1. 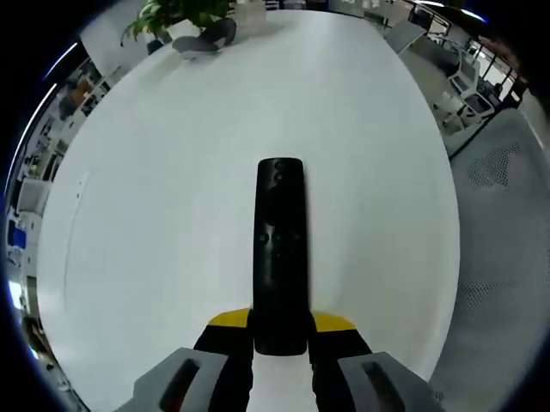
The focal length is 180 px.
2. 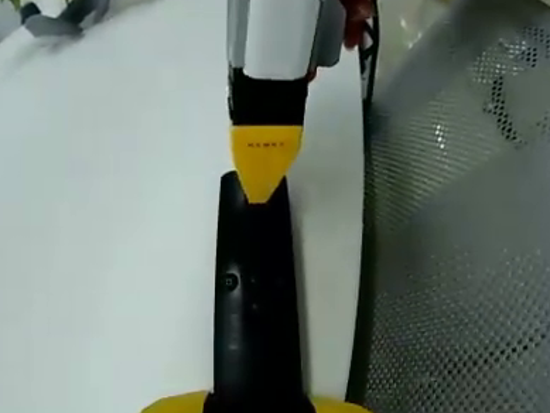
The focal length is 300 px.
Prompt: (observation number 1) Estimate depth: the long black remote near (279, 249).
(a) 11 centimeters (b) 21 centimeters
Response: a

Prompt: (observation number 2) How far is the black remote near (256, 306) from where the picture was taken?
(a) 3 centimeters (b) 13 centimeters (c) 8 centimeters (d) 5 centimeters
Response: b

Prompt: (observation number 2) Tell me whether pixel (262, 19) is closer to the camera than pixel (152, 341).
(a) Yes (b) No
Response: a

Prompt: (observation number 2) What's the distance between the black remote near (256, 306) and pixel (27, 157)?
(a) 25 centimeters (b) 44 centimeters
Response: a

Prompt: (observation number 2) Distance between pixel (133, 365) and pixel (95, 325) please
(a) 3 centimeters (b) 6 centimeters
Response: a

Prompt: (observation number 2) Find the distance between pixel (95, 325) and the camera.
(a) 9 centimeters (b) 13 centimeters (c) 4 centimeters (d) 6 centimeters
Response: b

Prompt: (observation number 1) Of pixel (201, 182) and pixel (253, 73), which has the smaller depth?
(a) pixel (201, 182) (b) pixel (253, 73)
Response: a

